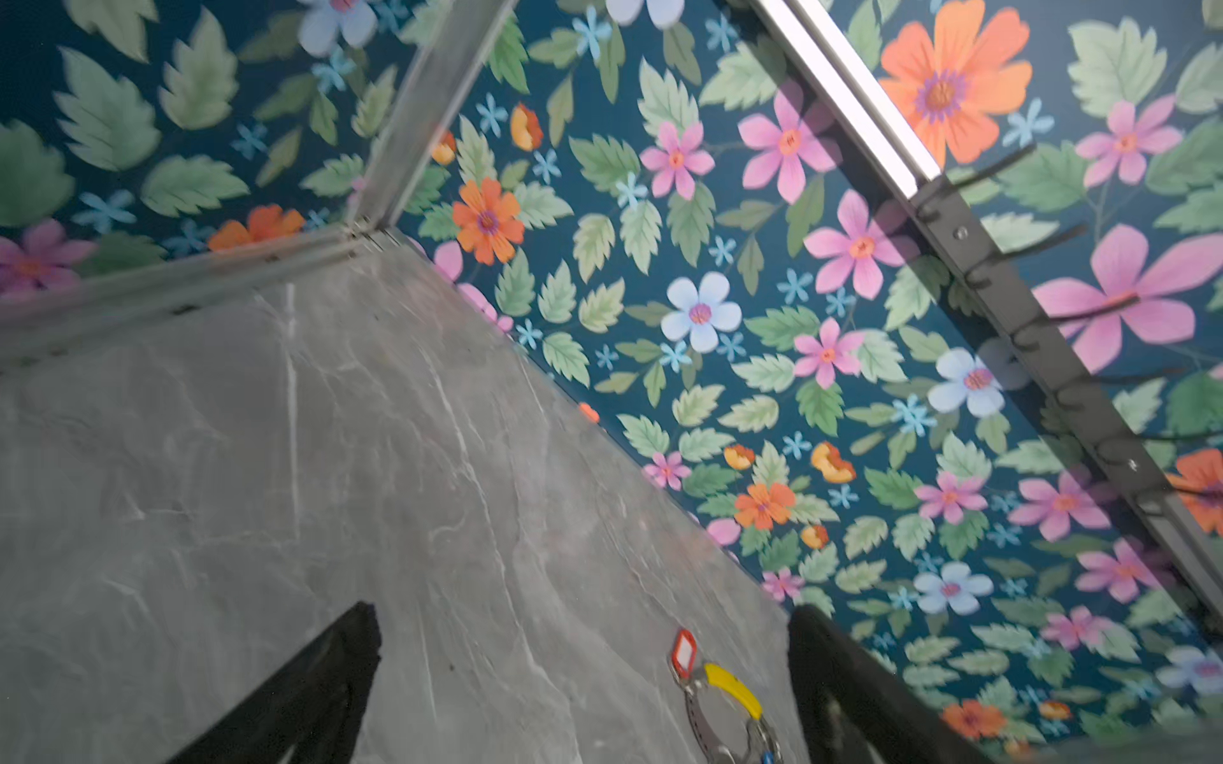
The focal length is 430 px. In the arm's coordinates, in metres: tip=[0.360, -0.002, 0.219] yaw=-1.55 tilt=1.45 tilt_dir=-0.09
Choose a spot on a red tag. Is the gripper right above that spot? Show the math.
Red tag: pixel (685, 643)
Going straight down, the gripper lands: below the picture
Error right in the picture ~ 0.304 m
Error up in the picture ~ 0.154 m
Picture right, in the arm's axes = (cos(yaw), sin(yaw)) = (cos(-1.55), sin(-1.55)) = (0.021, -1.000)
Picture up, in the arm's axes = (-sin(yaw), cos(yaw)) = (1.000, 0.021)
Move = error right * picture right + error up * picture up = 0.304 * (0.021, -1.000) + 0.154 * (1.000, 0.021) = (0.160, -0.301) m
Target = tip + move = (0.360, -0.002) + (0.160, -0.301) = (0.520, -0.303) m
Length of the move = sqrt(0.160**2 + (-0.301)**2) = 0.341 m
Lined up (within 0.02 m)? 0.341 >= 0.02, so no
